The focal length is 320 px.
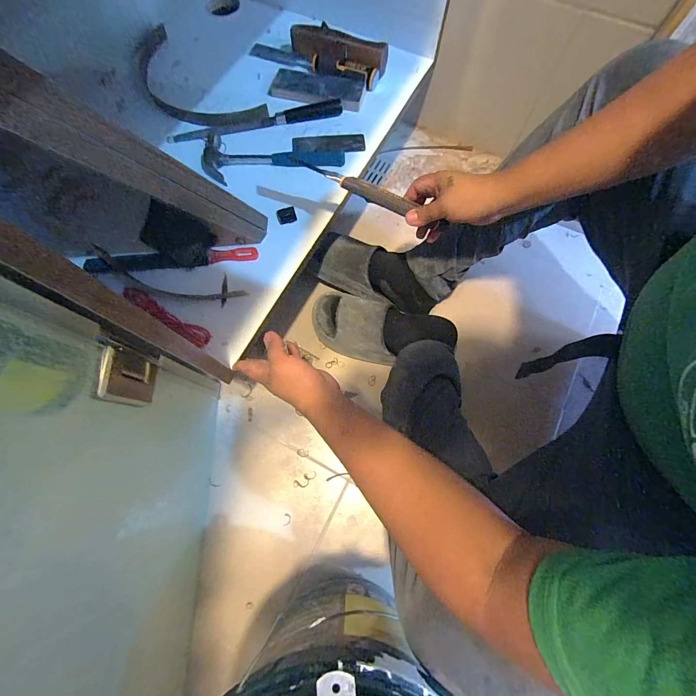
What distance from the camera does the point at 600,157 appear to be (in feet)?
1.127

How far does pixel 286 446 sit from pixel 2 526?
533 millimetres

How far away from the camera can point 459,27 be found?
0.613 meters

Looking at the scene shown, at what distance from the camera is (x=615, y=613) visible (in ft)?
0.539

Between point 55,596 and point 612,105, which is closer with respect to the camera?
point 612,105

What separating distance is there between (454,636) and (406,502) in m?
0.112

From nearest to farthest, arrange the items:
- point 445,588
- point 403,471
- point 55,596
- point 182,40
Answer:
point 445,588, point 403,471, point 55,596, point 182,40

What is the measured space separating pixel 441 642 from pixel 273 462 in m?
0.395

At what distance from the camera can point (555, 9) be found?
0.569 m

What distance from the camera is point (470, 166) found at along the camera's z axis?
799mm

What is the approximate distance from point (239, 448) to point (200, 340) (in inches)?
9.37

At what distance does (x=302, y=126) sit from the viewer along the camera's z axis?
62.3 centimetres

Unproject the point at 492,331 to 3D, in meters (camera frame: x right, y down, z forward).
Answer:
(0.299, -0.034, 0.672)

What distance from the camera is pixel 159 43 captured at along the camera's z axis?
71.8cm

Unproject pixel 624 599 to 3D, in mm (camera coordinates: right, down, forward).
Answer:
(140, 128, 165)

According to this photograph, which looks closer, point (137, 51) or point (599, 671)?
point (599, 671)

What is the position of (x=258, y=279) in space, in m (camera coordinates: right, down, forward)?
(-0.145, -0.111, 0.525)

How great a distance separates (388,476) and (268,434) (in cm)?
37.2

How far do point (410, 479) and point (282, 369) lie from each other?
188mm

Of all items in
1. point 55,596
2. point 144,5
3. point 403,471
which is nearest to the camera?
point 403,471

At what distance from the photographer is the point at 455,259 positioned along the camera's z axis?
56.1cm

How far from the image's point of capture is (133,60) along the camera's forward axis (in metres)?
0.723

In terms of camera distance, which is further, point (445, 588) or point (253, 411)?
point (253, 411)
